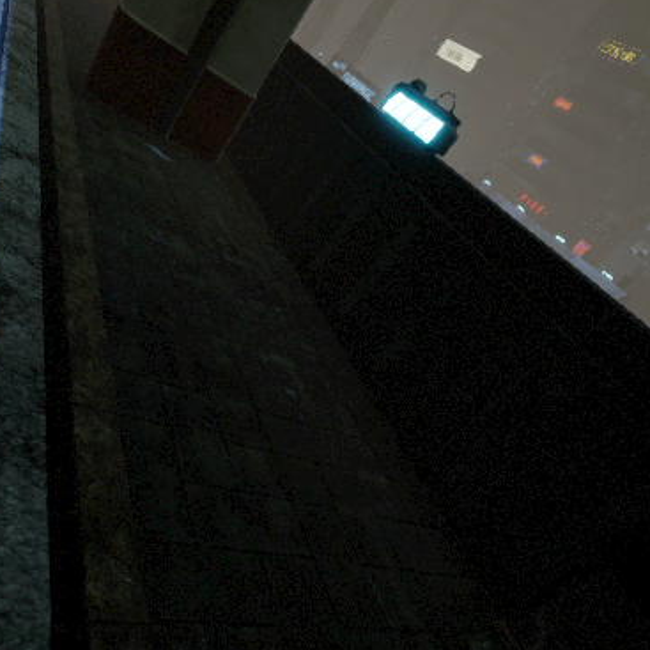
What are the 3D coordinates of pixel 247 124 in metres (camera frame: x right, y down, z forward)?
(-1.39, -3.32, 9.72)

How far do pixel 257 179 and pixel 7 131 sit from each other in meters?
4.23

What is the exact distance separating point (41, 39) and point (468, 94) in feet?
281

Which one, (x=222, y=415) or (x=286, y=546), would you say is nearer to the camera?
(x=286, y=546)

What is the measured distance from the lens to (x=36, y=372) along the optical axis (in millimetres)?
2989

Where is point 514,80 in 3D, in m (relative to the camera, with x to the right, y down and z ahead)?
(25.25, -33.63, 88.13)

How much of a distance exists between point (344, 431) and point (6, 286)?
2.88 metres

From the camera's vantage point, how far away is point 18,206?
166 inches

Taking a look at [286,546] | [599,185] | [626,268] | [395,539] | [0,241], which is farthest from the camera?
[599,185]

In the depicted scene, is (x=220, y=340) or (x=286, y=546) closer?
(x=286, y=546)

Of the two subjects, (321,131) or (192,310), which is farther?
(321,131)

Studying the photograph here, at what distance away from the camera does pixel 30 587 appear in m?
2.04

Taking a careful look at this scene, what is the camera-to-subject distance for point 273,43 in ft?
27.3

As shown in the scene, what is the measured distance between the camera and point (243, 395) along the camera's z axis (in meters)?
4.21

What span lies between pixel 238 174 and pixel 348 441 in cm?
602

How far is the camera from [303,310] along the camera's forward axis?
6.47m

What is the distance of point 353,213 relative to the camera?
22.6ft

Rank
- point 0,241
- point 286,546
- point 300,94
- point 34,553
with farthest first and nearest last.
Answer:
point 300,94 → point 0,241 → point 286,546 → point 34,553

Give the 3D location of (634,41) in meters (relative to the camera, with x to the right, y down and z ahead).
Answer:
(30.87, -28.75, 67.55)

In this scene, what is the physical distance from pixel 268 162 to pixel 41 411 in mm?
6683

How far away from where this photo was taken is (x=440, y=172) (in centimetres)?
633

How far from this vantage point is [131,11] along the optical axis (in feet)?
24.3

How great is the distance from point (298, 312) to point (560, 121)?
7264 centimetres
